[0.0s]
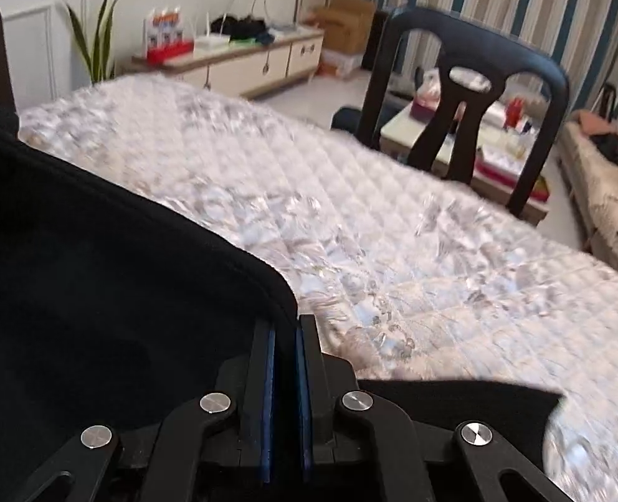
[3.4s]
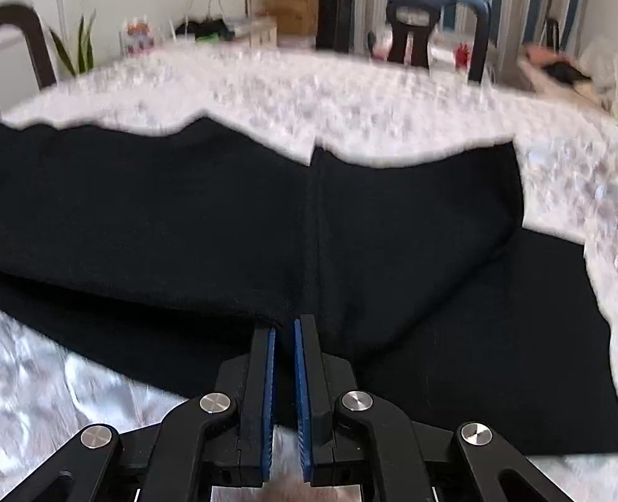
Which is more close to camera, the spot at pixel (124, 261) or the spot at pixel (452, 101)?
The spot at pixel (124, 261), it seems.

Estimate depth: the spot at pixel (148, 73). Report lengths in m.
Somewhere near 0.488m.

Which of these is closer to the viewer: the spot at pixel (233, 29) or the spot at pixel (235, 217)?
Should be the spot at pixel (235, 217).

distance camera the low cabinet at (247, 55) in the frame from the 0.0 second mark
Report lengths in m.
About 1.816m from the camera.

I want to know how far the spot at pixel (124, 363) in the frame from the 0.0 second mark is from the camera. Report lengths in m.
About 0.139m.

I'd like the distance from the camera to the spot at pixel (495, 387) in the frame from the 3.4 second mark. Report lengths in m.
Looks like 0.148m.

